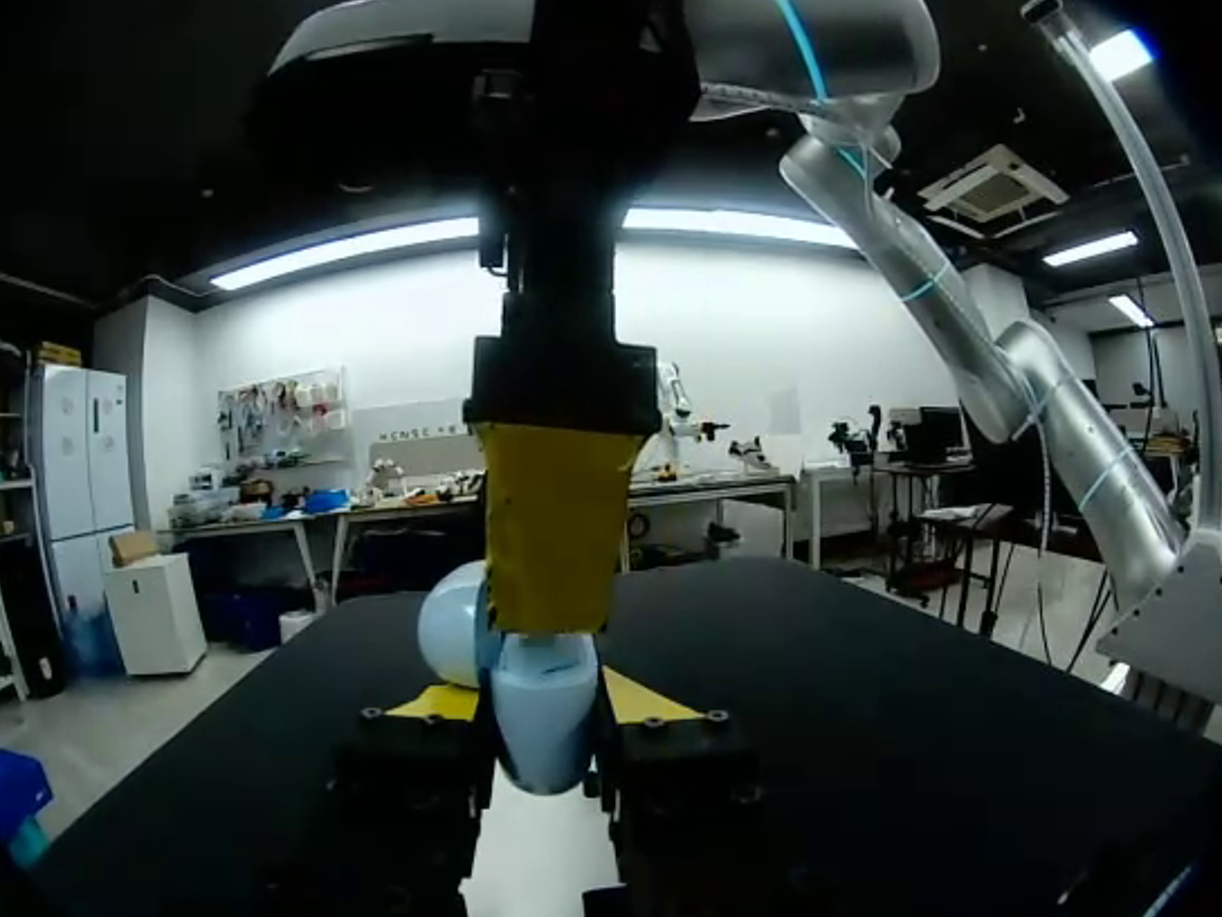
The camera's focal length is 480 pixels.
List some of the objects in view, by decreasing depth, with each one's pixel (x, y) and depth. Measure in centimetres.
1. tool pegboard: [297, 419], 302.2 cm
2. blue plastic bin: [248, 619], 226.0 cm
3. black monitor: [937, 434], 213.6 cm

